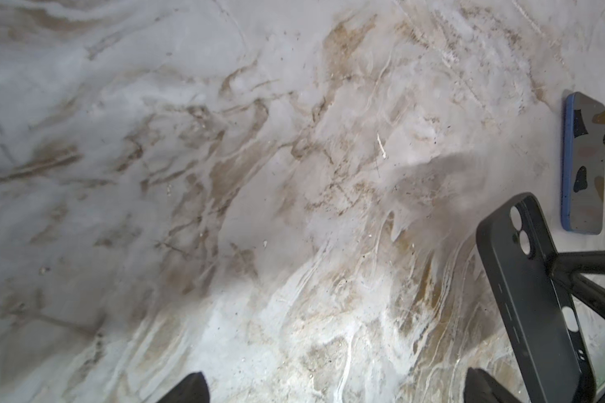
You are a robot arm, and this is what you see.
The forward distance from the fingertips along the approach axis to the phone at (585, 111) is 27.2 cm.
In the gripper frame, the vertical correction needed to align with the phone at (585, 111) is 6.0 cm up.
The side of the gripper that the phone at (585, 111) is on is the right.
